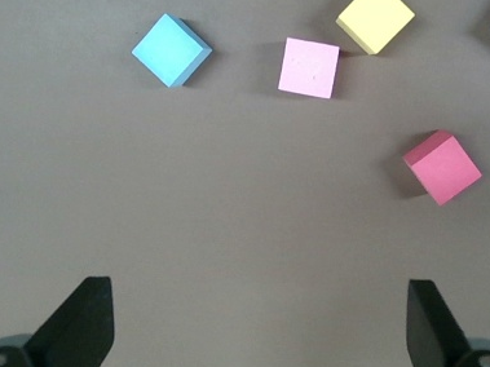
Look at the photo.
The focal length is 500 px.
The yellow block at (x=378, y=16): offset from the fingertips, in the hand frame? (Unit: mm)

Right 106 mm; up 142 mm; forward 407 mm

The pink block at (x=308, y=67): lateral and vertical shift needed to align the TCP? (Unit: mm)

Right 29 mm; up 84 mm

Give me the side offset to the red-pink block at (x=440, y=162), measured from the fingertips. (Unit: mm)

Right 181 mm

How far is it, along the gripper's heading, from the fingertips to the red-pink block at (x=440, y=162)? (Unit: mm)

Approximately 411 mm

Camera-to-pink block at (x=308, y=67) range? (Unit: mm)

Approximately 567 mm

